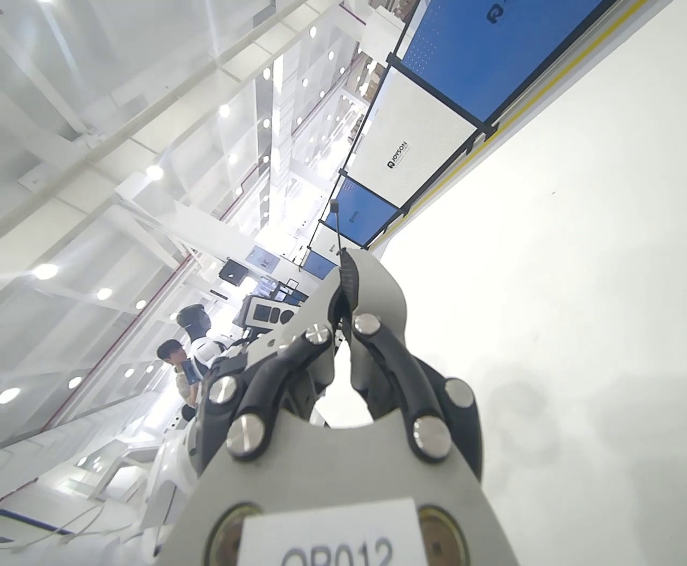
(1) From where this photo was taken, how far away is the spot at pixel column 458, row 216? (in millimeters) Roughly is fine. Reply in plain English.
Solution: Measured from the camera, the spot at pixel column 458, row 216 is 447 millimeters away.
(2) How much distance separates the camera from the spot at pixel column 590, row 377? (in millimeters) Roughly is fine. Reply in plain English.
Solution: The distance from the camera to the spot at pixel column 590, row 377 is 156 millimeters.
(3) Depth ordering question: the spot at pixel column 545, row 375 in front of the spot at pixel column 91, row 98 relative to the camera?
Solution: Yep
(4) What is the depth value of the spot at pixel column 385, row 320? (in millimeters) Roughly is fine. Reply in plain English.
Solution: The camera sees the spot at pixel column 385, row 320 at a depth of 94 millimeters.
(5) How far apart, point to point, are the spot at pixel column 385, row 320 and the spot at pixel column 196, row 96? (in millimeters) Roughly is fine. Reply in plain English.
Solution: The vector from the spot at pixel column 385, row 320 to the spot at pixel column 196, row 96 has a length of 4267 millimeters.
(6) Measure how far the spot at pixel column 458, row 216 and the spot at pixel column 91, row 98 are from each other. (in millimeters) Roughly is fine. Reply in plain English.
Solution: The segment joining the spot at pixel column 458, row 216 and the spot at pixel column 91, row 98 has a length of 3996 millimeters.
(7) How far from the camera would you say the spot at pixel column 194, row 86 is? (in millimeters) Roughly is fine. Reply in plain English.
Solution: The camera is separated from the spot at pixel column 194, row 86 by 3121 millimeters.
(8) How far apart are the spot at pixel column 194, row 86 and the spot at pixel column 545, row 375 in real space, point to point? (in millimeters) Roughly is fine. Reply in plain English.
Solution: The real-world distance between the spot at pixel column 194, row 86 and the spot at pixel column 545, row 375 is approximately 4461 millimeters.
